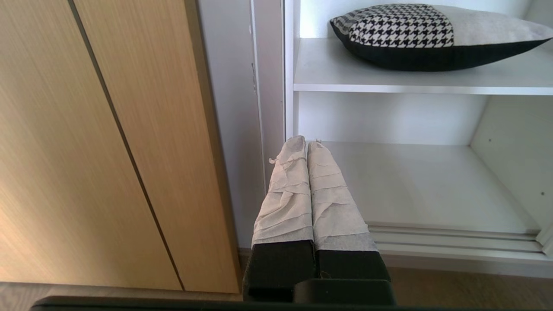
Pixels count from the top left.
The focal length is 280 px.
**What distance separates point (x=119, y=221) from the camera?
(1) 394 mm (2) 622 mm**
2

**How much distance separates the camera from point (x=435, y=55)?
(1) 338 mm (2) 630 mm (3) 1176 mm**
2

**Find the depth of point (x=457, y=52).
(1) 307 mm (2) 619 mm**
2

